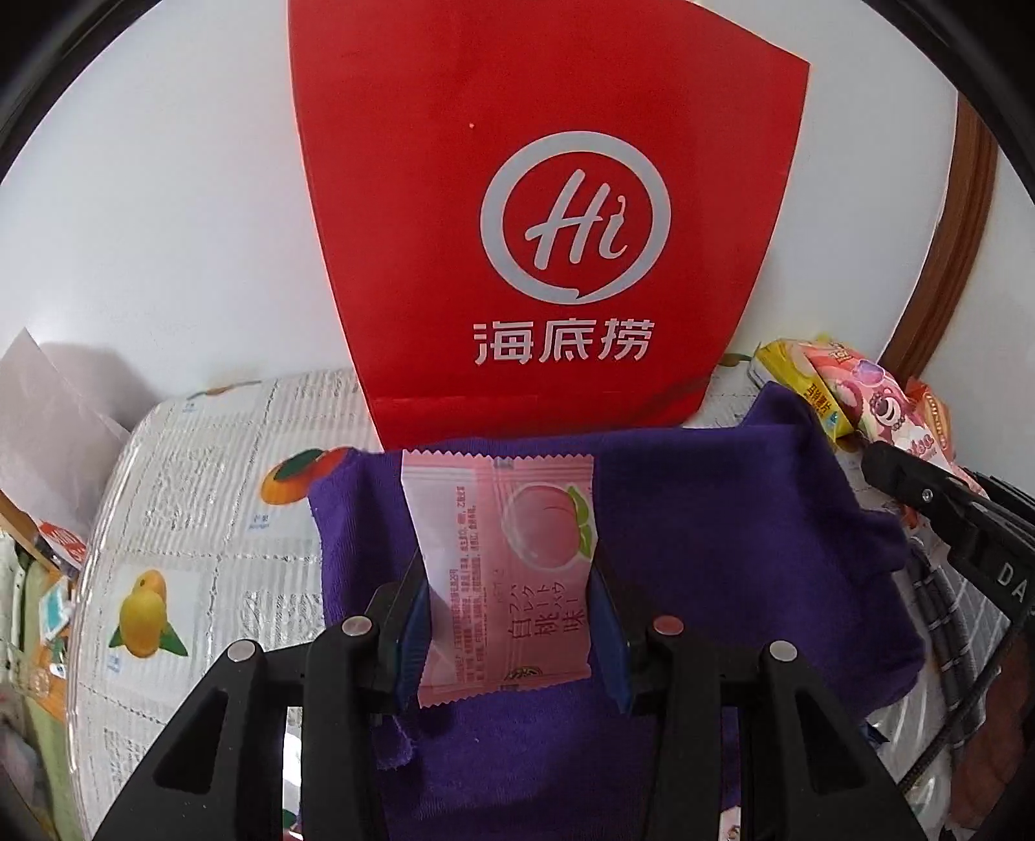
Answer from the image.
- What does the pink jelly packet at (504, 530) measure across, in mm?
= 42
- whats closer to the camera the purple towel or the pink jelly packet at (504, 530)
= pink jelly packet
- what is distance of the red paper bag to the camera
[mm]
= 136
